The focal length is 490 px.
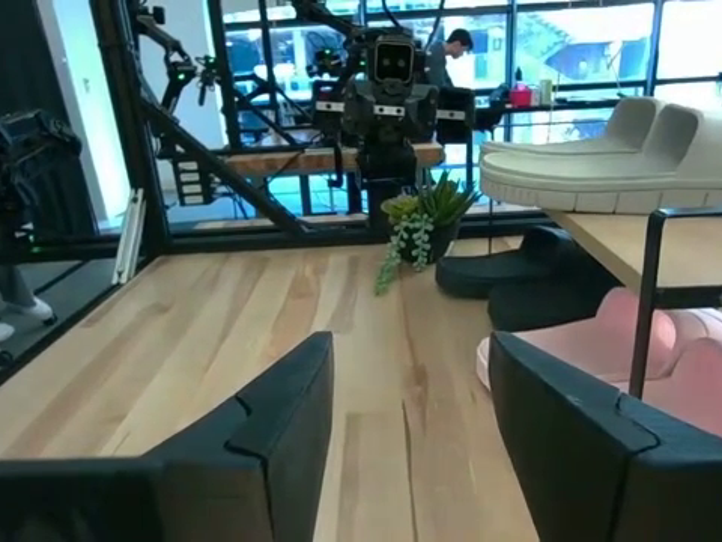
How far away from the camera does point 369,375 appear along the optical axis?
424mm

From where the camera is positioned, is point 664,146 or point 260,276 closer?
point 664,146

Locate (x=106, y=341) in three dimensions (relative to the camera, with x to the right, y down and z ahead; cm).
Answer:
(-26.6, 7.3, 51.7)

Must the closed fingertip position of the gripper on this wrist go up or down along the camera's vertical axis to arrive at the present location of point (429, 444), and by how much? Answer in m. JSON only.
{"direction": "down", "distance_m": 0.103}

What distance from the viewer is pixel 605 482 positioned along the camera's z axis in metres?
0.063

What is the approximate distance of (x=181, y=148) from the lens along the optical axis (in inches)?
28.42

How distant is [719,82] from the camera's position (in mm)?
3502

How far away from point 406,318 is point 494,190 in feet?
0.685

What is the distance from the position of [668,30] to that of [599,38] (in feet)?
1.583

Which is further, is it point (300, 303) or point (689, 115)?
point (300, 303)

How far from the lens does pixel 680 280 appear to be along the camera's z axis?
0.217 m

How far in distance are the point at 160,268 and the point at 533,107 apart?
3.606 meters

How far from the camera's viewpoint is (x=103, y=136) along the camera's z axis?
10.837 feet

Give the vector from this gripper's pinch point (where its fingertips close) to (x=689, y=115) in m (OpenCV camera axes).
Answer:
(0.199, -0.119, 0.198)

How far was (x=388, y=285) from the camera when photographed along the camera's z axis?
600mm

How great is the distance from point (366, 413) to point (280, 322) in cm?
18.3

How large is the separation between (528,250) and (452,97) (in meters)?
0.205

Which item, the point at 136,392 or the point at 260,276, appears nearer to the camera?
the point at 136,392

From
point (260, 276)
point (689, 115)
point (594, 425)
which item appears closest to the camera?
point (594, 425)

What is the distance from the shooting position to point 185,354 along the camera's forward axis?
48.1 centimetres

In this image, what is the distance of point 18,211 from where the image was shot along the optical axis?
76.3 cm

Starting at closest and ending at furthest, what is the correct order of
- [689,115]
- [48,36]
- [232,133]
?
1. [689,115]
2. [232,133]
3. [48,36]

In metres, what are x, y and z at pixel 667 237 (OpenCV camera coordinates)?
(0.177, -0.020, 0.274)

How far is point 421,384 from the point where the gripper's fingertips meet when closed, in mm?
310

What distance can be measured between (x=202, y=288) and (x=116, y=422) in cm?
26.0

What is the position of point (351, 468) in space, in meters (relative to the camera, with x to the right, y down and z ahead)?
(-0.006, 0.132, 0.325)

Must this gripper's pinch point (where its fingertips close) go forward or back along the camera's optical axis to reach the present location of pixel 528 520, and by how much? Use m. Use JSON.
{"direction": "forward", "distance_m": 0.168}
